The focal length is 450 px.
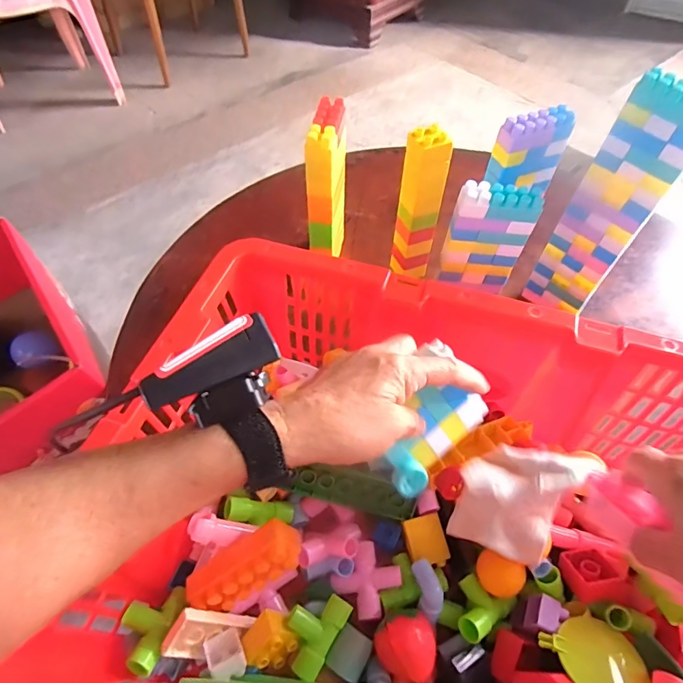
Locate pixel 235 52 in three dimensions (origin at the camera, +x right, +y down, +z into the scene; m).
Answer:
(-0.462, -1.261, 1.999)

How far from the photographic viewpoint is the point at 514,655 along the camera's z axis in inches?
12.47

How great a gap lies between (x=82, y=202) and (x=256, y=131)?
0.634m

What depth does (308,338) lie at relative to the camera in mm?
449

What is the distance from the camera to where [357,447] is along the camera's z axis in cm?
25.2

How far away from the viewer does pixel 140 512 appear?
0.221 metres

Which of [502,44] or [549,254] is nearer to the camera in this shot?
[549,254]

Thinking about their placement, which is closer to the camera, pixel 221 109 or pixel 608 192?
pixel 608 192

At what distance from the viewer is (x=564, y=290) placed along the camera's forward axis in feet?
1.719

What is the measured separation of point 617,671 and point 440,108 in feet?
6.223

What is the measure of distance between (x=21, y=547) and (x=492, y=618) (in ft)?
1.032

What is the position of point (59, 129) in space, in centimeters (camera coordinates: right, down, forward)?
(-100.1, -75.5, 164.0)

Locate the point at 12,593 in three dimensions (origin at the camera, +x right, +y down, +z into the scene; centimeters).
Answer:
(-14.1, 10.8, 19.6)

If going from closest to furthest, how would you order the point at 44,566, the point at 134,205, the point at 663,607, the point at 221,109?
1. the point at 44,566
2. the point at 663,607
3. the point at 134,205
4. the point at 221,109

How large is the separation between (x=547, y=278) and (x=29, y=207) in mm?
1450

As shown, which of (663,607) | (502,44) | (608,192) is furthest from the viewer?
(502,44)

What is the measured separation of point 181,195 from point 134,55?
31.19 inches

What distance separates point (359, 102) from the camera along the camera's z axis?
5.687ft

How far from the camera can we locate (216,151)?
160.3 centimetres

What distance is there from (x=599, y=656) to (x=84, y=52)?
2.227m

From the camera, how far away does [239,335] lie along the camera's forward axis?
9.41 inches

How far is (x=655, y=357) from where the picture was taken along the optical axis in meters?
0.333
